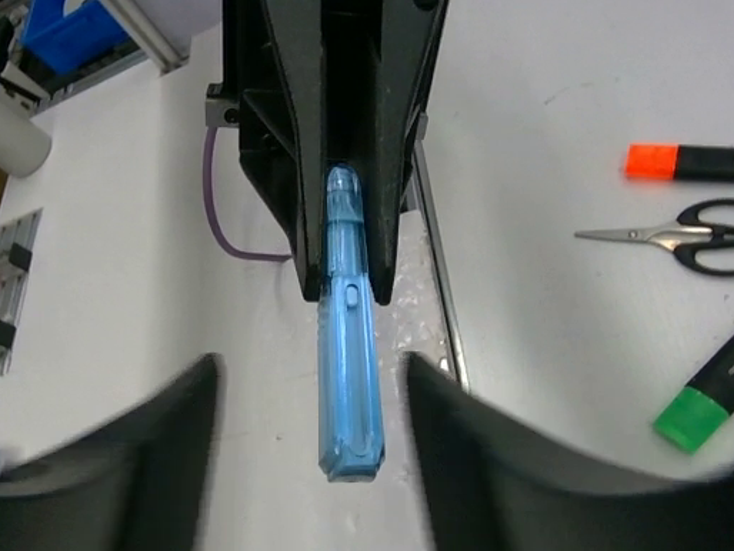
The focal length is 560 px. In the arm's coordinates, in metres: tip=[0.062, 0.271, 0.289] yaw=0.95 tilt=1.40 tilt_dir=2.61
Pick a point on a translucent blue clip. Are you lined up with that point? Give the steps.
Translucent blue clip: at (350, 384)
Where the gripper would land if lowered vertically: (502, 489)
Gap right in the picture ≈ 0.018 m, ignoring height (the point only appears left of the landing spot because of the viewpoint)
Gap up in the picture ≈ -0.018 m, ignoring height (the point only appears above the landing spot because of the viewpoint)
Picture right, in the arm's axes = (cos(yaw), sin(yaw)) = (cos(0.95), sin(0.95)) = (0.582, 0.813)
Picture up, in the arm's axes = (-sin(yaw), cos(yaw)) = (-0.813, 0.582)
Move = gap right × picture right + gap up × picture up = 0.018 × (0.582, 0.813) + (-0.018) × (-0.813, 0.582) = (0.025, 0.004) m
Target = tip + move = (0.062, 0.271) + (0.025, 0.004) = (0.087, 0.275) m
Length of the move = √(0.025² + 0.004²) = 0.025 m
Lined up (within 0.02 m)? 0.025 ≥ 0.02, so no
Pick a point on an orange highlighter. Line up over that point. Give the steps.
Orange highlighter: at (670, 163)
Where the gripper would land if lowered vertically: (502, 489)
Gap right in the picture ≈ 0.153 m
Gap up in the picture ≈ 0.211 m
Picture right, in the arm's axes = (cos(yaw), sin(yaw)) = (cos(0.95), sin(0.95)) = (0.582, 0.813)
Picture up, in the arm's axes = (-sin(yaw), cos(yaw)) = (-0.813, 0.582)
Move = gap right × picture right + gap up × picture up = 0.153 × (0.582, 0.813) + 0.211 × (-0.813, 0.582) = (-0.082, 0.247) m
Target = tip + move = (0.062, 0.271) + (-0.082, 0.247) = (-0.020, 0.518) m
Length of the move = √((-0.082)² + 0.247²) = 0.260 m
Lined up to begin with (within 0.02 m)? 0.260 ≥ 0.02, so no
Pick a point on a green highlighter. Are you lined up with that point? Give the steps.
Green highlighter: at (730, 377)
Where the gripper would land if lowered vertically: (502, 489)
Gap right in the picture ≈ 0.142 m
Gap up in the picture ≈ 0.052 m
Picture right, in the arm's axes = (cos(yaw), sin(yaw)) = (cos(0.95), sin(0.95)) = (0.582, 0.813)
Picture up, in the arm's axes = (-sin(yaw), cos(yaw)) = (-0.813, 0.582)
Move = gap right × picture right + gap up × picture up = 0.142 × (0.582, 0.813) + 0.052 × (-0.813, 0.582) = (0.040, 0.146) m
Target = tip + move = (0.062, 0.271) + (0.040, 0.146) = (0.102, 0.417) m
Length of the move = √(0.040² + 0.146²) = 0.151 m
Lined up (within 0.02 m)? 0.151 ≥ 0.02, so no
